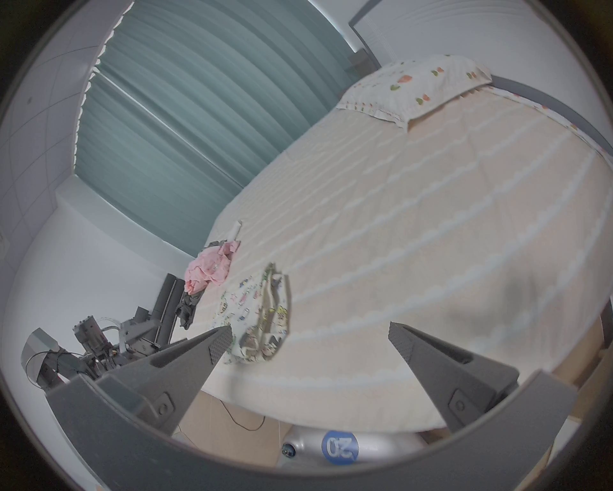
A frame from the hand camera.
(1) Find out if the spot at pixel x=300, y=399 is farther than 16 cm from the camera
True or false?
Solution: true
